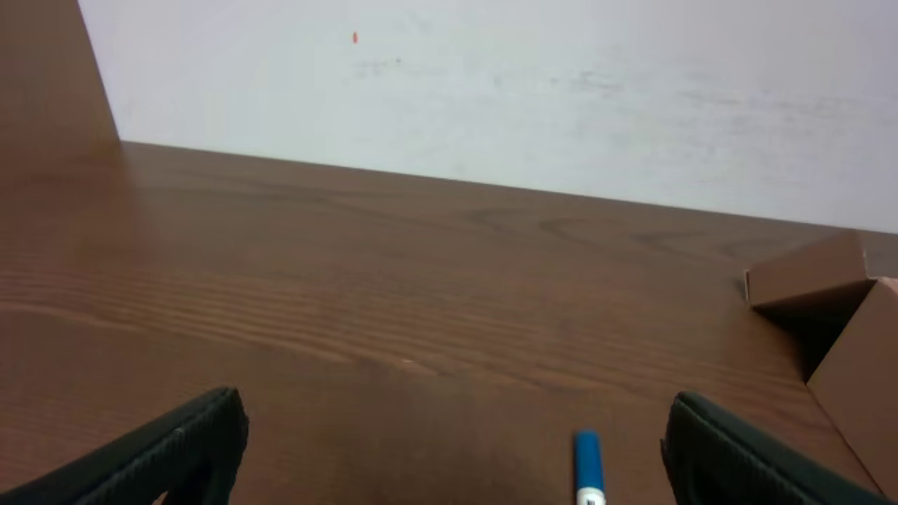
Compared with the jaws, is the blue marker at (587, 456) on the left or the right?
right
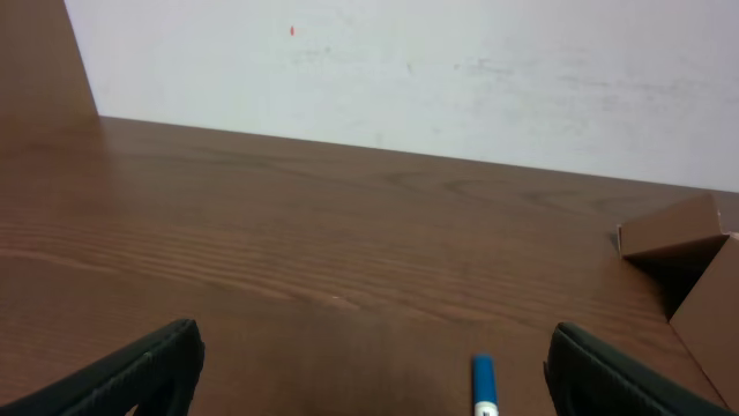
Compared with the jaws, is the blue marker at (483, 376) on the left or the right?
right
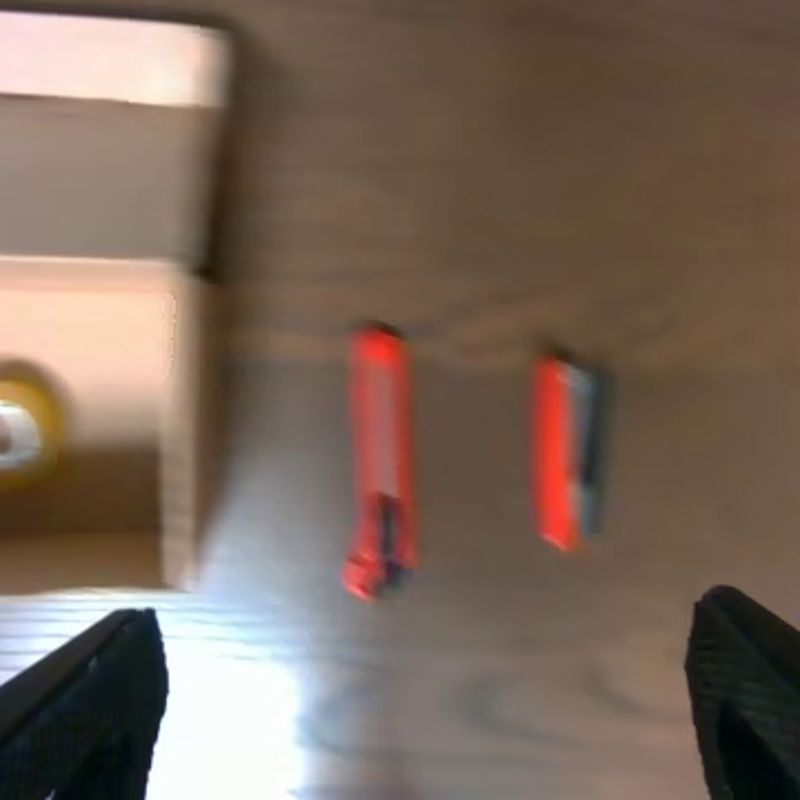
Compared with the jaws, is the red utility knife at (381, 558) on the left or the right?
left
